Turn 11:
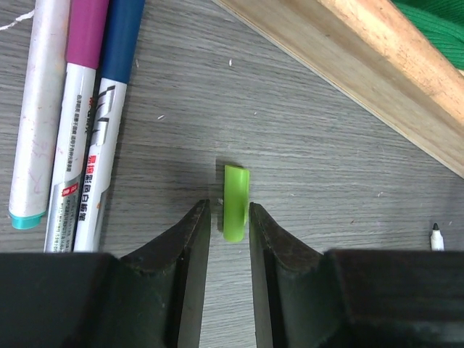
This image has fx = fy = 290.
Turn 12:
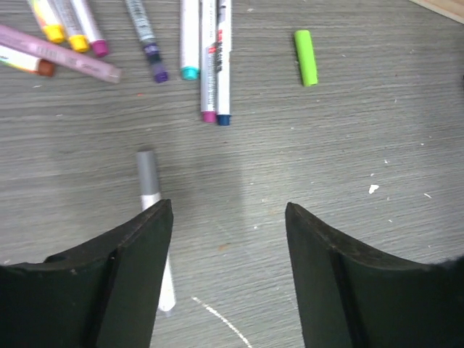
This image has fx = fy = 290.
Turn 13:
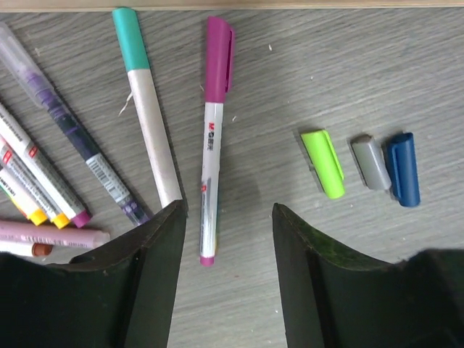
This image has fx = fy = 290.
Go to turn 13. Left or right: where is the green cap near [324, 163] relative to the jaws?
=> Right.
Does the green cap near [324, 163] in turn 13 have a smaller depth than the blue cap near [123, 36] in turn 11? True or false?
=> False.
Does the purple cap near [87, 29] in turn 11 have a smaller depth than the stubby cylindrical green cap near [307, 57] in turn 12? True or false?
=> True.
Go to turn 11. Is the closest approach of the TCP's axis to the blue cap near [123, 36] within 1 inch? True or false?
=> False.
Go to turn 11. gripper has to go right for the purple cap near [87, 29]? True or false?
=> False.
